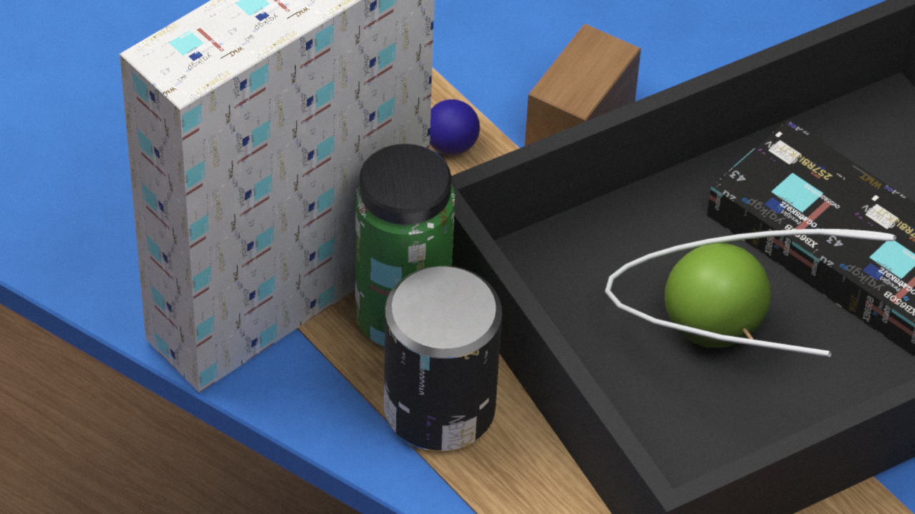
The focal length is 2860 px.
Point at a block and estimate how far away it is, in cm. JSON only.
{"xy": [582, 83], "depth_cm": 200.3}
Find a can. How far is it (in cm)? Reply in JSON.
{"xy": [441, 358], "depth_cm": 179.2}
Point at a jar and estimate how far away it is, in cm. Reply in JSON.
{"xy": [399, 225], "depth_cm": 182.6}
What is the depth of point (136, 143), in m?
1.760
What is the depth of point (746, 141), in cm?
205.1
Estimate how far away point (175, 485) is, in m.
2.626
